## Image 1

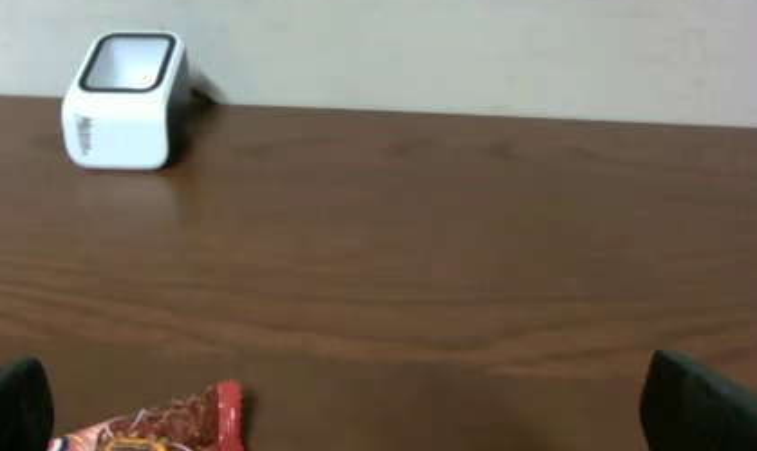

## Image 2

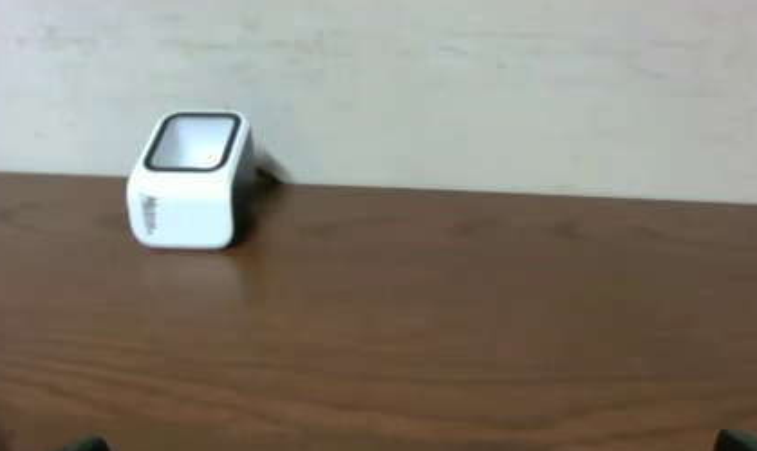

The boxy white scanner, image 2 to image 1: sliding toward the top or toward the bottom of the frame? toward the top
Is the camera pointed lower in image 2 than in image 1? no
